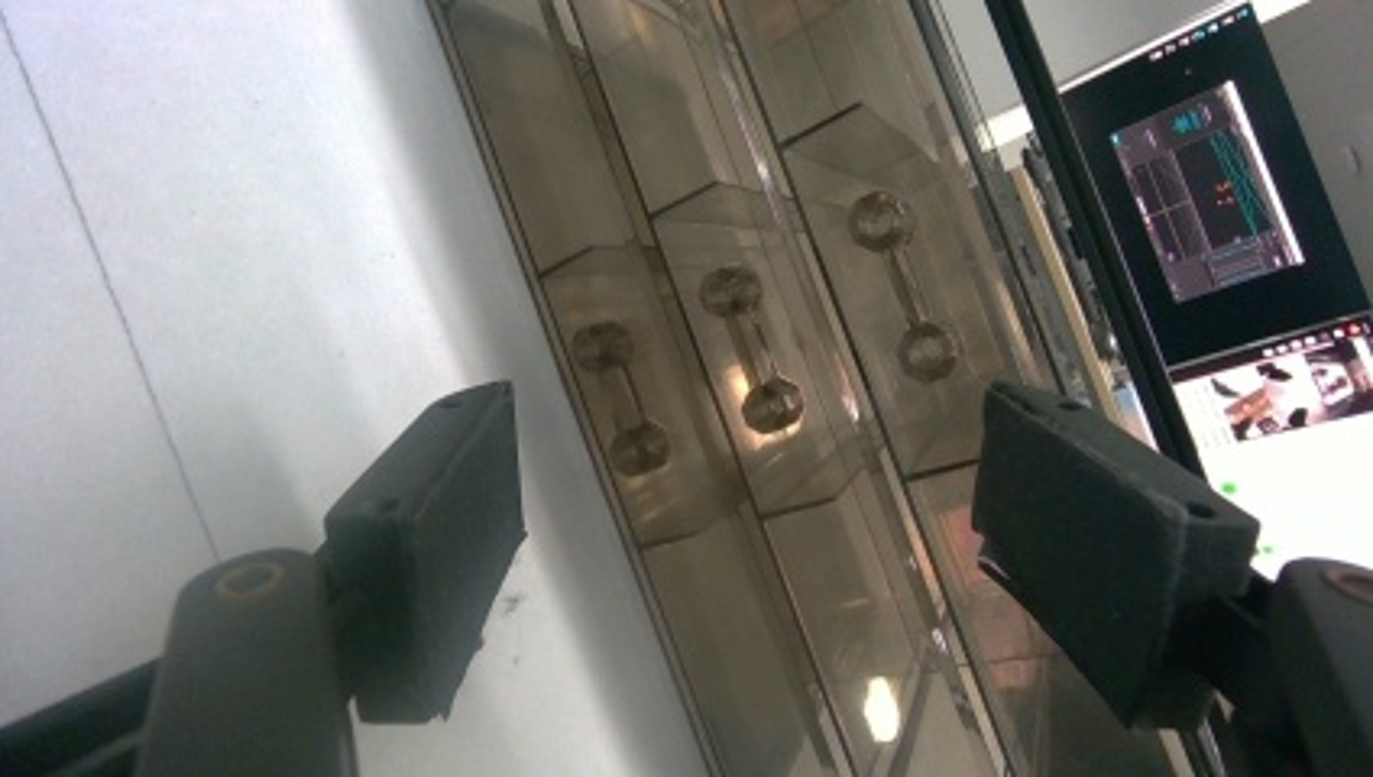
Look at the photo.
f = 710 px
breadth of the box	1.0 inches
the box depth	5.8 inches
est. length of the box	2.7 inches
estimated 3D distance, the lit monitor at (1232, 179) to the box at (752, 344)	62.2 inches
